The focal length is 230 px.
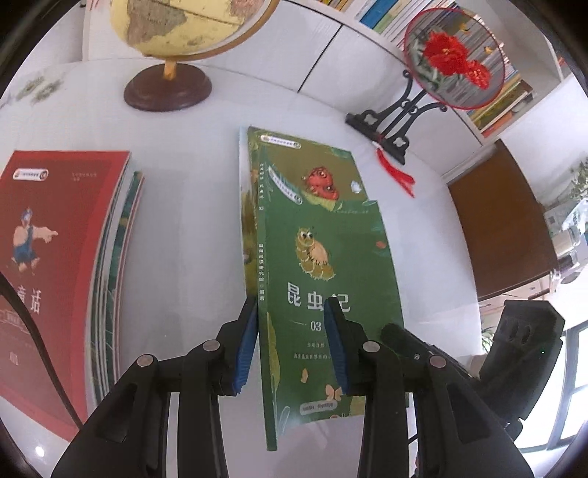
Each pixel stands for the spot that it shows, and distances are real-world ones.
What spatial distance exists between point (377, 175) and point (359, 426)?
1.224ft

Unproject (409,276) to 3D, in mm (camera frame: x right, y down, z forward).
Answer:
(172, 46, 297)

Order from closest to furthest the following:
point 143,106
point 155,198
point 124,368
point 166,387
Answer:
point 166,387
point 124,368
point 155,198
point 143,106

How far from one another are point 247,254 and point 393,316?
146mm

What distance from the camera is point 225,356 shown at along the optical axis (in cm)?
7.3

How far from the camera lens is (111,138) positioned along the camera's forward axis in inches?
7.07

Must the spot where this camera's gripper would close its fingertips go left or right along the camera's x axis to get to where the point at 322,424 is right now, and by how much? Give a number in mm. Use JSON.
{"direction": "right", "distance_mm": 31}

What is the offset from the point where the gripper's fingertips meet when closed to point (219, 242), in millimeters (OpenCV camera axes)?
(-65, -37, 68)

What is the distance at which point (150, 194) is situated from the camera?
184 millimetres

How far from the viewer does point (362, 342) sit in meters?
0.081

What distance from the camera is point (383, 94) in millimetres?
357

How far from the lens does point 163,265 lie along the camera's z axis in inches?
6.64

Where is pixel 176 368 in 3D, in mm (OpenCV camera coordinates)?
(-43, 46, 67)

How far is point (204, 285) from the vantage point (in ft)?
0.584

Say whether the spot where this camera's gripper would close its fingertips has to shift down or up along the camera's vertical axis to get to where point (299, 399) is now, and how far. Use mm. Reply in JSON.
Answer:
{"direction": "down", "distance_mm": 61}

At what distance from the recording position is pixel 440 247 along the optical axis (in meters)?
0.376

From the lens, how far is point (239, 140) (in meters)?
0.256

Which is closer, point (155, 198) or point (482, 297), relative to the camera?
point (155, 198)

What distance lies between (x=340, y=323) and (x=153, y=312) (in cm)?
14.4

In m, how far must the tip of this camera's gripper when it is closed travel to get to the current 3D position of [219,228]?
0.111

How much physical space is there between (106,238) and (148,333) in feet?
0.262

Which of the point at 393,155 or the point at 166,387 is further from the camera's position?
the point at 393,155

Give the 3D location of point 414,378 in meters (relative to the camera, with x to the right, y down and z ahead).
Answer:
(0.045, 0.048, 0.063)

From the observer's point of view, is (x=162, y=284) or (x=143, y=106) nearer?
(x=162, y=284)

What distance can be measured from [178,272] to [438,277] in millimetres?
389

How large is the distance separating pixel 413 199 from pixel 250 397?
41.8 cm

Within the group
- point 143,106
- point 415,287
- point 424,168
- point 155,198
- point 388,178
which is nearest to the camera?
point 155,198
